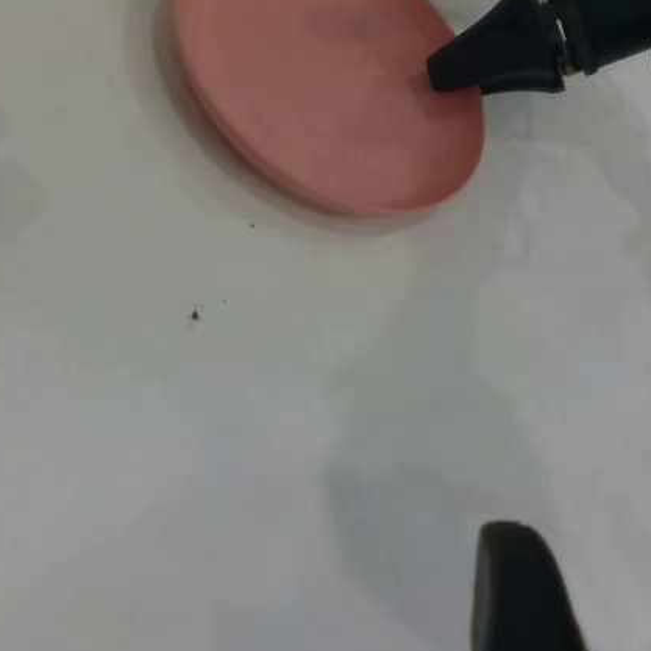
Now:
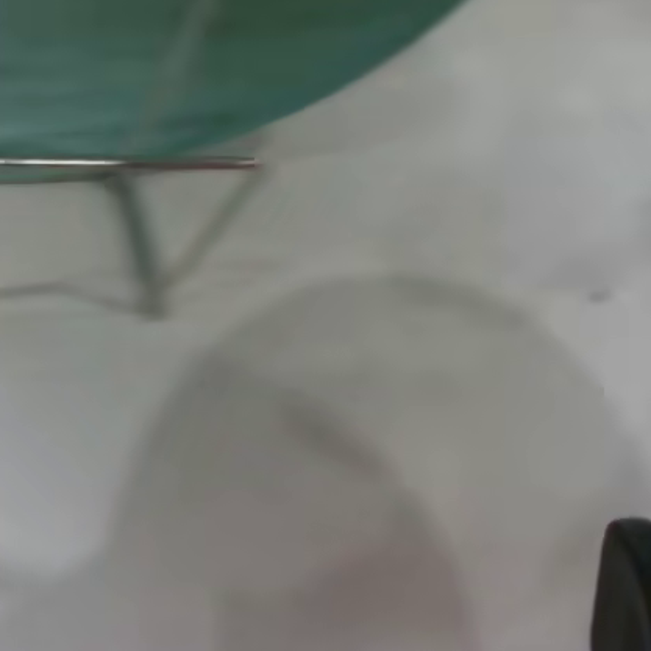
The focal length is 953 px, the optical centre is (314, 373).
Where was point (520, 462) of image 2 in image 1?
[103, 545]
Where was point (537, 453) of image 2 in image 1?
[116, 535]
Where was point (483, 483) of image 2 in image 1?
[75, 566]
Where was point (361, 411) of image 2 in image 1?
out of view
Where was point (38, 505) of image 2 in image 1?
out of view
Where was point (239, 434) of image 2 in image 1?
out of view
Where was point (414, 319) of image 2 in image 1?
out of view
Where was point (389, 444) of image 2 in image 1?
out of view
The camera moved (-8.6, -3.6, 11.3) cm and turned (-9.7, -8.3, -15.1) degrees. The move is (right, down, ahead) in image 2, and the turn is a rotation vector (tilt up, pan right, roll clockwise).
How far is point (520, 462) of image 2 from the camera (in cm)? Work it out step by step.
In image 1: (103, 545)
Lens distortion: small
With the camera's turn undone = (103, 545) rotated by (9.7, 8.3, 15.1) degrees = (229, 341)
Shift in x = 229 - 520 = -291 px
Pixels from centre = 229 - 314 = -85 px
Depth = (focal length · move right - pixels from centre · move ahead) / shift = (953 · (-8.6) - (-85) · 11.3) / (-291) = (-8195.8 - (-960.5)) / (-291) = -7235.3 / (-291) = 24.9 cm
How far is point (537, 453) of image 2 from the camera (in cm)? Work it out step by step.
In image 1: (116, 535)
Lens distortion: small
With the camera's turn undone = (116, 535) rotated by (9.7, 8.3, 15.1) degrees = (244, 335)
Shift in x = 244 - 537 = -293 px
Pixels from centre = 244 - 314 = -70 px
Depth = (focal length · move right - pixels from centre · move ahead) / shift = (953 · (-8.6) - (-70) · 11.3) / (-293) = (-8195.8 - (-791)) / (-293) = -7404.8 / (-293) = 25.3 cm
